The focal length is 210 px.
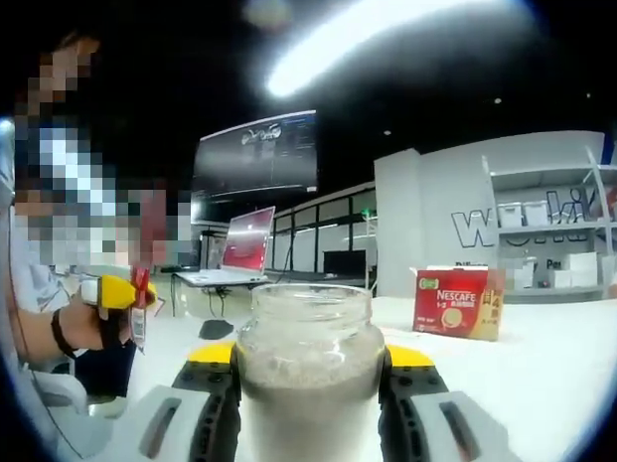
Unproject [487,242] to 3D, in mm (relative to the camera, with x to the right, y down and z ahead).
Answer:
(2118, 85, 1815)

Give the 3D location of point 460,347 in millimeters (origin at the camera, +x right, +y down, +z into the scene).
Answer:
(333, 245, 314)

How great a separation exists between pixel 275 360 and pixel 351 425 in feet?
0.163

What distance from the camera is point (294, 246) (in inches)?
205.92

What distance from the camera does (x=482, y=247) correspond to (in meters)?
1.863

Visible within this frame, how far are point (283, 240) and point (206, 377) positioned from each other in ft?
18.085

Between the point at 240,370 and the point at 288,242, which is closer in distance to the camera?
the point at 240,370

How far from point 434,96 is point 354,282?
8.279 feet

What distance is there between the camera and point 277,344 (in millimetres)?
73

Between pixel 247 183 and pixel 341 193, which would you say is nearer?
pixel 247 183

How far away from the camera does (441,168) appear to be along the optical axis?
237.5 cm

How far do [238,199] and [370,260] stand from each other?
2.166 meters

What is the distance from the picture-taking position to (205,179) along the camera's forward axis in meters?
0.843

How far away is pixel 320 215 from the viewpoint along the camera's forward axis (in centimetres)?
491.9

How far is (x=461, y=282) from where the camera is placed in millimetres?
394

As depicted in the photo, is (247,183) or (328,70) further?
(328,70)

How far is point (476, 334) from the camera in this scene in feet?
1.086

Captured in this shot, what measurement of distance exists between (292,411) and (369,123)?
2.779 meters

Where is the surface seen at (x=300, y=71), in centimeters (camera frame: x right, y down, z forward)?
(-7.1, -134.6, 137.5)

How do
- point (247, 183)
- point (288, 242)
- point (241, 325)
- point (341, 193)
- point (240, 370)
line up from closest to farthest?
point (240, 370)
point (241, 325)
point (247, 183)
point (341, 193)
point (288, 242)

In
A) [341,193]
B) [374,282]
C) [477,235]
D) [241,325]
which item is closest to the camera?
[241,325]

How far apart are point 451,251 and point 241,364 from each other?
110.31 inches

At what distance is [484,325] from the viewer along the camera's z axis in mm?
322
